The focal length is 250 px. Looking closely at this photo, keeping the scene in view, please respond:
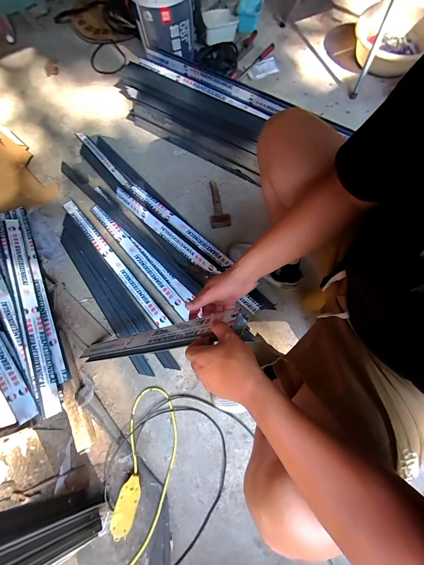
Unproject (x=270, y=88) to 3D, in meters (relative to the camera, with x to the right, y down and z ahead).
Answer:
(0.299, -0.992, 1.261)

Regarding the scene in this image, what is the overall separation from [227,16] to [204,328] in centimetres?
185.8

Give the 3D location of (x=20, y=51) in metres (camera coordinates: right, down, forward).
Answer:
(-1.216, -1.469, 1.569)

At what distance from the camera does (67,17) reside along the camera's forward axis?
1.670 metres

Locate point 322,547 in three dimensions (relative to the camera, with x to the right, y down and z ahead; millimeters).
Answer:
(130, 311, 291)

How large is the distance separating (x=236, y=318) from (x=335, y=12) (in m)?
2.141

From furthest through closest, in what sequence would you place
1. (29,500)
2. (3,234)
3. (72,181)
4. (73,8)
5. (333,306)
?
(73,8), (72,181), (3,234), (29,500), (333,306)

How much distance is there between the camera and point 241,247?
93.1cm

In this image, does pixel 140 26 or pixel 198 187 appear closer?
pixel 198 187

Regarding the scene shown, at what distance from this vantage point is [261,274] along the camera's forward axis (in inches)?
20.12

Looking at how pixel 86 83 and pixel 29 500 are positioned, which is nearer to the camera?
pixel 29 500

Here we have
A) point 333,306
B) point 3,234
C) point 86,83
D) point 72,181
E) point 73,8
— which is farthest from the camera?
point 73,8

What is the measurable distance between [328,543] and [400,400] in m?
0.222

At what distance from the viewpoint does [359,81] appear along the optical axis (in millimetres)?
1195

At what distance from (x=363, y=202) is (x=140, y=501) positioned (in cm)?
95.9

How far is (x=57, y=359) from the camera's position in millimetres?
803

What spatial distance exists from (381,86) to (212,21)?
98.9 centimetres

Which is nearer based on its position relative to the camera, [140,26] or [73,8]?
[140,26]

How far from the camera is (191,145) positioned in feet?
3.623

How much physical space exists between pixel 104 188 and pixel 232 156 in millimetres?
575

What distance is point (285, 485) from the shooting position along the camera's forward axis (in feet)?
0.993

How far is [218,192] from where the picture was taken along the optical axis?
3.300ft

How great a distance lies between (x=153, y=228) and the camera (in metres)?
0.970
